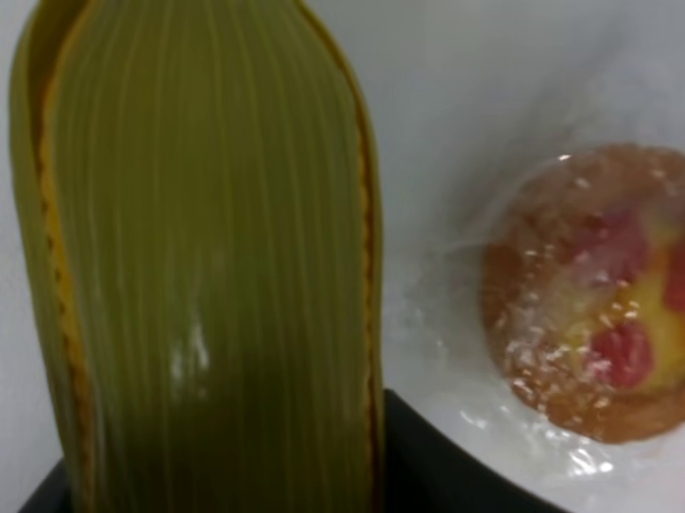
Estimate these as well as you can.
the spot at pixel 607,473 distance from the spot at pixel 584,142 (inches): 3.8
nearer item, the spot at pixel 607,473 vs the spot at pixel 539,18: spot at pixel 539,18
camera depth of the spot at pixel 533,45 (inches): 6.5
